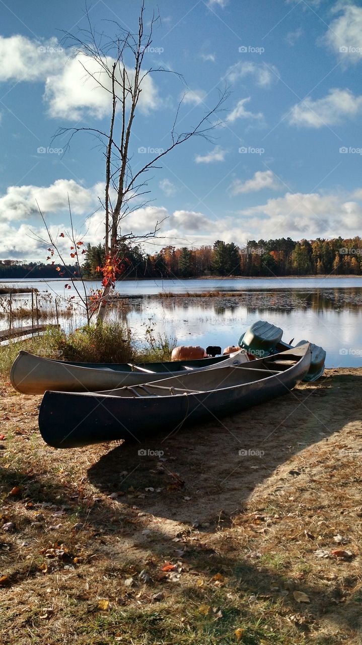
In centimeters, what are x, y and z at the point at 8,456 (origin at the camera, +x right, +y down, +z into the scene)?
(-193, 150, 497)

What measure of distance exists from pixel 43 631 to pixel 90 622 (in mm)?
264

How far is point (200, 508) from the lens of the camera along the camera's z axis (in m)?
3.92

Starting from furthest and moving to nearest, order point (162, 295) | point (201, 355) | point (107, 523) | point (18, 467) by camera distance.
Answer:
point (162, 295) → point (201, 355) → point (18, 467) → point (107, 523)

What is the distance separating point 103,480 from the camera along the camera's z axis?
450cm

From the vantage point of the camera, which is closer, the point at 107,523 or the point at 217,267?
the point at 107,523

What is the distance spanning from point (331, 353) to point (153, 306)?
50.4 feet

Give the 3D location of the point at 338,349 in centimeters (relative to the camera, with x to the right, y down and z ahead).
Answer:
(499, 87, 1414)

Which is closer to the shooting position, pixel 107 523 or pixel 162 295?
pixel 107 523

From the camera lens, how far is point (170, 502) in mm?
4047

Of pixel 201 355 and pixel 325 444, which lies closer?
pixel 325 444

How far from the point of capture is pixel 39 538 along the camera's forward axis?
11.3 ft

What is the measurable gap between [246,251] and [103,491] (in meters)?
75.5

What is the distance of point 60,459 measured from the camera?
5.01 meters

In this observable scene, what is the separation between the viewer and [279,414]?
6.75 meters

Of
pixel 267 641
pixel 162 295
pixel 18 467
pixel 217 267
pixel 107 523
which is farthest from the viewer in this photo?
pixel 217 267

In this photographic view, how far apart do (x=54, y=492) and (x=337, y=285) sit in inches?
2156

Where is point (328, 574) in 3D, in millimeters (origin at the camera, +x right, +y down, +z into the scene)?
(968, 1655, 2930)

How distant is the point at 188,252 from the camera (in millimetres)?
71000

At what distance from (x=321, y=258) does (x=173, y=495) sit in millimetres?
78795

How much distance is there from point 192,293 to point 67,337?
29192 mm

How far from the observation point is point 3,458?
4914 mm

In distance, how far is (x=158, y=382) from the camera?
6281 mm
